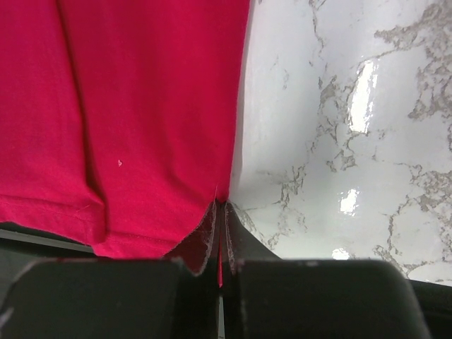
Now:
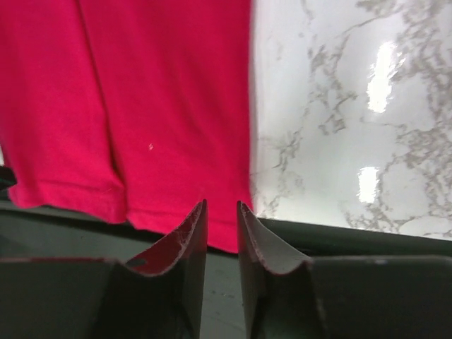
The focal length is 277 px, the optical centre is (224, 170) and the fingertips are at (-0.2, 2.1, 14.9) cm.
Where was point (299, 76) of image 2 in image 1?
[306, 108]
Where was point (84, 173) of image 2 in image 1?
[54, 188]
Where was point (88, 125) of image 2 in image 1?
[60, 134]
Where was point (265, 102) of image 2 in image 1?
[268, 133]
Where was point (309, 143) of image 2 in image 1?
[314, 180]
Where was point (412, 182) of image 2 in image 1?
[426, 226]
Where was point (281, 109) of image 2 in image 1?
[285, 141]
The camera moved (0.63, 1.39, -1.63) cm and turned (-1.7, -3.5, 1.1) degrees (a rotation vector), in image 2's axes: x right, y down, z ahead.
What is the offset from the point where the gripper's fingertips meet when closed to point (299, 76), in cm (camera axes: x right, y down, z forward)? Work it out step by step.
Match in image 1: (306, 108)
Lens distortion: small
Without the rotation = (306, 108) rotated by (1.7, 3.5, -1.1) degrees = (324, 96)
Disparity in x = 324 - 299 = 25 px
Pixels from centre = 324 - 224 = 100 px
Depth = (focal length * move right - pixels from centre * move ahead) / disparity = (277 * 0.63 - 100 * (-1.63)) / 25 = (174.51 - (-163)) / 25 = 337.51 / 25 = 13.5 cm
Right of the camera = (x - centre x) * depth / focal length = (299 - 224) * 13.5 / 277 = 3.7 cm
Down from the camera = (y - centre y) * depth / focal length = (76 - 170) * 13.5 / 277 = -4.6 cm
From the fingertips = (right, down, depth) - fingertips = (3.7, -4.6, 13.5) - (-0.2, 2.1, 14.9) = (3.9, -6.7, -1.4) cm
Between the fingers? no
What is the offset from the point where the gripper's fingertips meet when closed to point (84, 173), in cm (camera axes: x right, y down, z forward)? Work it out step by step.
Match in image 1: (54, 188)
Lens distortion: small
Without the rotation = (54, 188) rotated by (1.7, 3.5, -1.1) degrees = (77, 182)
Disparity in y = 182 - 173 = 9 px, too small to triangulate
Depth ~ 20.8 cm
Right of the camera = (x - centre x) * depth / focal length = (84 - 224) * 20.8 / 277 = -10.5 cm
Down from the camera = (y - centre y) * depth / focal length = (173 - 170) * 20.8 / 277 = 0.2 cm
From the fingertips = (right, down, depth) - fingertips = (-10.5, 0.2, 20.8) - (-0.2, 2.1, 14.9) = (-10.3, -1.9, 5.9) cm
Between the fingers? no
